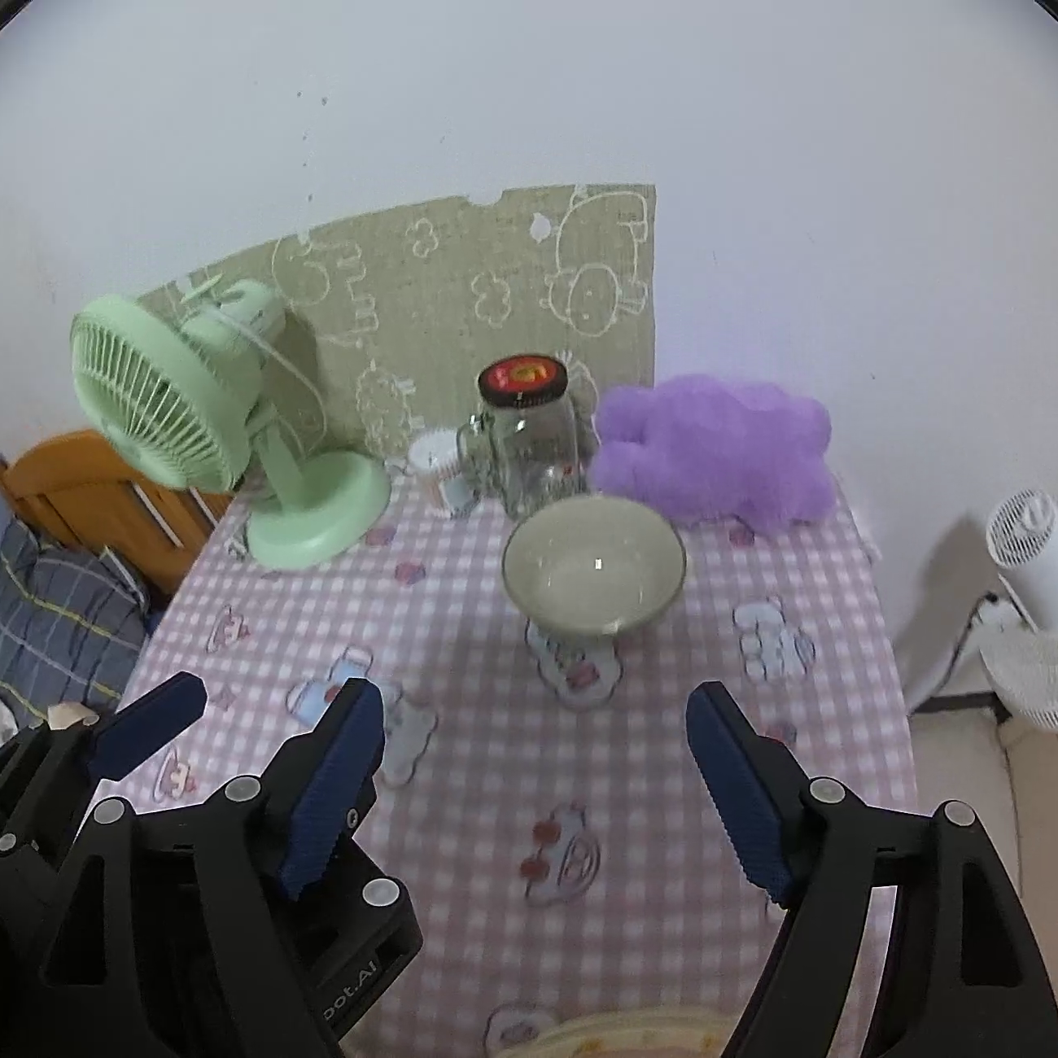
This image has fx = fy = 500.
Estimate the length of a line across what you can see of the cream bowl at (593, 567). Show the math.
True size ≈ 12.6 cm
Edges: (502, 566), (685, 566)
Apparent size = 685 - 502 = 183 px
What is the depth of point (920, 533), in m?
0.52
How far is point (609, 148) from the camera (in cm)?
29.3
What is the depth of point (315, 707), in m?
0.36
